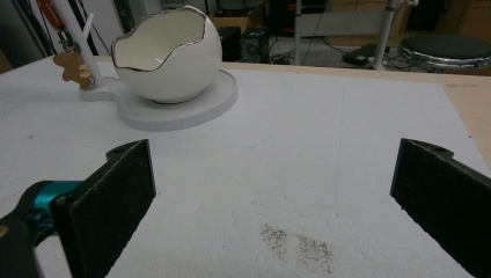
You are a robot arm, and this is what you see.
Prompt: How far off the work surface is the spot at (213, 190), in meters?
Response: About 0.000 meters

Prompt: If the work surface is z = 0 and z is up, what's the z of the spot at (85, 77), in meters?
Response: About 0.035 meters

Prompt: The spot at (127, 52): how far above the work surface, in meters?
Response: About 0.071 meters

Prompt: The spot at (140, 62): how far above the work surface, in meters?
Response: About 0.054 meters

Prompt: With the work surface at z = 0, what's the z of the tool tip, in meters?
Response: About 0.094 meters

